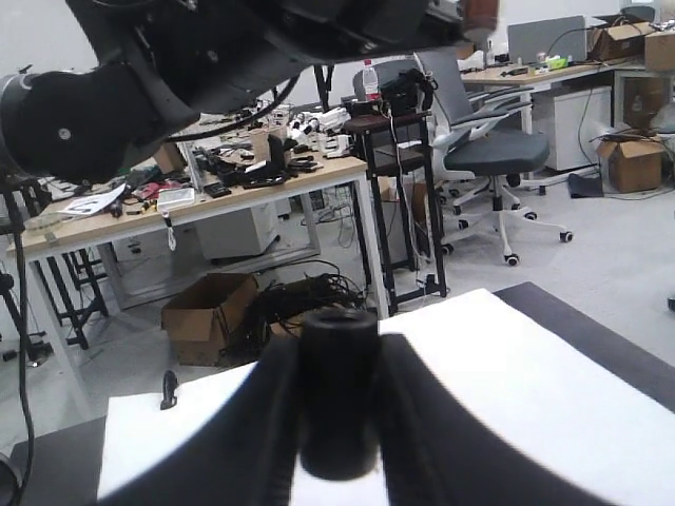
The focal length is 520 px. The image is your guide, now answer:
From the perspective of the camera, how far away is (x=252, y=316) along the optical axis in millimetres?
2196

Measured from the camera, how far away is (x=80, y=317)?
8.492ft

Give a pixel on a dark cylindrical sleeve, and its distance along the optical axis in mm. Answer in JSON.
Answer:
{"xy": [338, 422], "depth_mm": 106}

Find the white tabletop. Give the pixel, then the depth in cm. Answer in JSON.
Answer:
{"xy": [547, 368], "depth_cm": 64.0}

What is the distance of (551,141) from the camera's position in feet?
11.53

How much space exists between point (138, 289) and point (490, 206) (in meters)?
2.13

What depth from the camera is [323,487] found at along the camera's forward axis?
52.8 centimetres

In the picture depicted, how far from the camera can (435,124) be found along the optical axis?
253.2 cm

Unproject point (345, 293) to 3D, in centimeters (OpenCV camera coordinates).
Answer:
(3.1, 28.3, 223.2)

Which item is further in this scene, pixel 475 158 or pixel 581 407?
pixel 475 158

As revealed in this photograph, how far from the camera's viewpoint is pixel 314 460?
0.11m

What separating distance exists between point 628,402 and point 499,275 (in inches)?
75.56

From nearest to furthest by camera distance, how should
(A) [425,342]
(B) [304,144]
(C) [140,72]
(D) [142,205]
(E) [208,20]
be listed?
(E) [208,20] → (C) [140,72] → (A) [425,342] → (D) [142,205] → (B) [304,144]

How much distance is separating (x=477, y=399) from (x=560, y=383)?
0.324 ft

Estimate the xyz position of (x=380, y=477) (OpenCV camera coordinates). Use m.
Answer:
(0.043, 0.252, 0.528)

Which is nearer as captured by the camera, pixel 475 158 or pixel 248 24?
pixel 248 24

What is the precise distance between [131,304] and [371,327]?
303.3 cm

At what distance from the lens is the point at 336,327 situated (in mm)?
106

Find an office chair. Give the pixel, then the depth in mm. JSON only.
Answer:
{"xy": [497, 158], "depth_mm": 2527}

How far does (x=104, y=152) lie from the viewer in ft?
0.87
